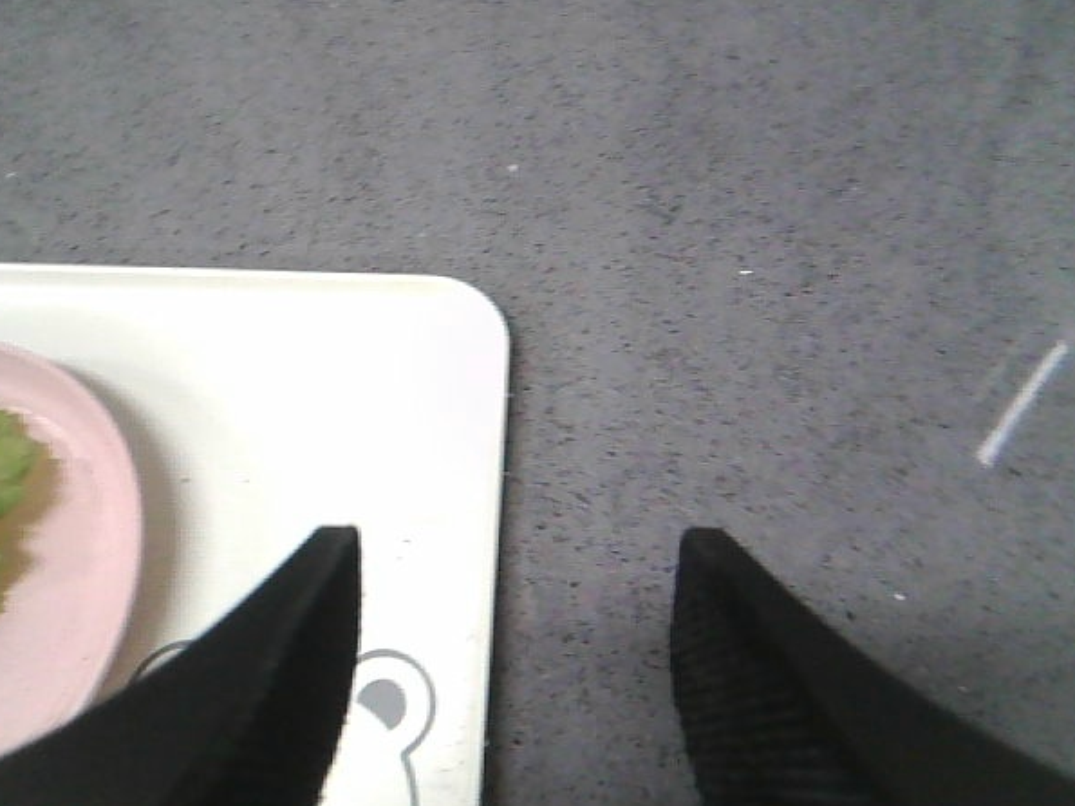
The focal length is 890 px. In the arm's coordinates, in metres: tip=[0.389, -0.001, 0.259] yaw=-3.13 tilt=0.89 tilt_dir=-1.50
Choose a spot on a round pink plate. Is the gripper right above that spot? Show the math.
Round pink plate: pixel (31, 669)
Going straight down, the gripper lands at: (556, 756)
Error right in the picture ≈ -0.174 m
Error up in the picture ≈ 0.026 m
Picture right, in the arm's axes = (cos(yaw), sin(yaw)) = (cos(-3.13), sin(-3.13)) = (-1.000, -0.012)
Picture up, in the arm's axes = (-sin(yaw), cos(yaw)) = (0.012, -1.000)
Move = error right × picture right + error up × picture up = -0.174 × (-1.000, -0.012) + 0.026 × (0.012, -1.000) = (0.174, -0.024) m
Goal = tip + move = (0.389, -0.001) + (0.174, -0.024) = (0.563, -0.025) m
Length of the move = √(0.174² + (-0.024)²) = 0.176 m
Lined up (within 0.02 m)? 0.176 ≥ 0.02, so no
